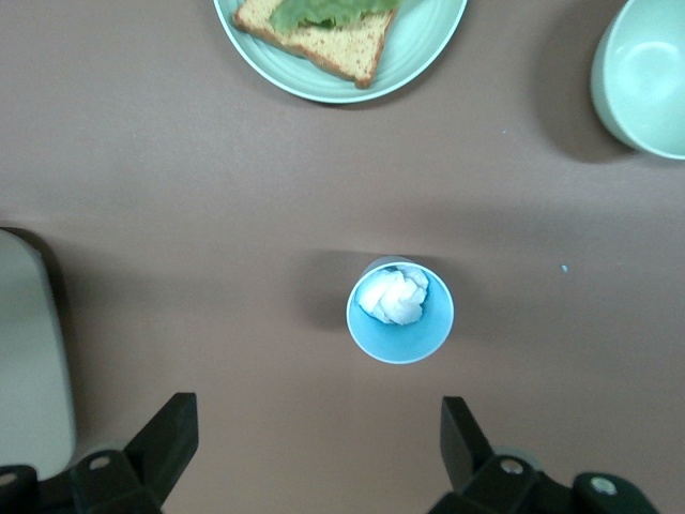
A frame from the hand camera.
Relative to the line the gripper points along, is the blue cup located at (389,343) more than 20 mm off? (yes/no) Yes.
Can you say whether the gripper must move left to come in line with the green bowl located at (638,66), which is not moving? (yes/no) No.
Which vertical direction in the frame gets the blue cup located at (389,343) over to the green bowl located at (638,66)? Up.
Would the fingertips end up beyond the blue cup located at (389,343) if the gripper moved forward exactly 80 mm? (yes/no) No.
